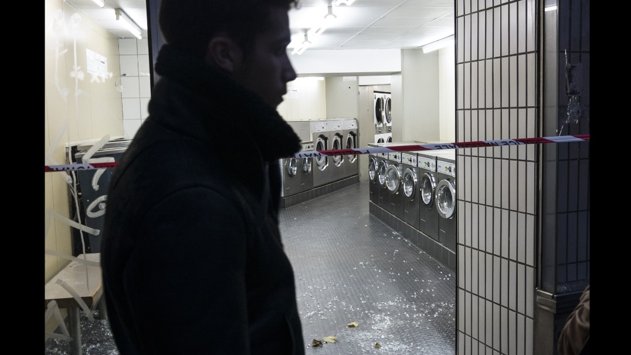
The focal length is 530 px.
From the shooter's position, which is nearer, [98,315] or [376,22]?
[98,315]

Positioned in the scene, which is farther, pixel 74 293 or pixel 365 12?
pixel 365 12

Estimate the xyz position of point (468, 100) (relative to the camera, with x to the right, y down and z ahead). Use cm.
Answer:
(63, -32, 220)

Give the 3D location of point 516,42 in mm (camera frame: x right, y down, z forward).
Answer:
(722, -484, 1907)

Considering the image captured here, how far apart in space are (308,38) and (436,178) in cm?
280

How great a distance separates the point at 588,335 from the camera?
3.65 feet

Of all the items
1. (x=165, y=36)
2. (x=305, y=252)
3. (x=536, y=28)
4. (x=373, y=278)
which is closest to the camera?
(x=165, y=36)

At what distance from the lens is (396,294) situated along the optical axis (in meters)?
3.62

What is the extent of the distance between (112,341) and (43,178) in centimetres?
232

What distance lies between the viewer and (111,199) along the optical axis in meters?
0.64

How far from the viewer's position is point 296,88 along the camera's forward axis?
912cm

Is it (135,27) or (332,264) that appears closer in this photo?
(135,27)

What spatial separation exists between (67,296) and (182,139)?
6.55 ft

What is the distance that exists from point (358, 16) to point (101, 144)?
357 cm

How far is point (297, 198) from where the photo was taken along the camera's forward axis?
7356 mm

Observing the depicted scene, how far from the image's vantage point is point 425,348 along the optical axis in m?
2.78

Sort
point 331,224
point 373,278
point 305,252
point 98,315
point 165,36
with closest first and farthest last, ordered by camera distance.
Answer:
point 165,36
point 98,315
point 373,278
point 305,252
point 331,224

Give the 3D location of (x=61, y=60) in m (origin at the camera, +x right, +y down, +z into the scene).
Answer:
(-1.19, -0.55, 2.51)

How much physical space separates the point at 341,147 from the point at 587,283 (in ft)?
21.4

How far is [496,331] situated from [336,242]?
303cm

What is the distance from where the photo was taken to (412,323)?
10.3 ft

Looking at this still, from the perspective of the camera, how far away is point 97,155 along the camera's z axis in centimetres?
257

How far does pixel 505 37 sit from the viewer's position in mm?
1956
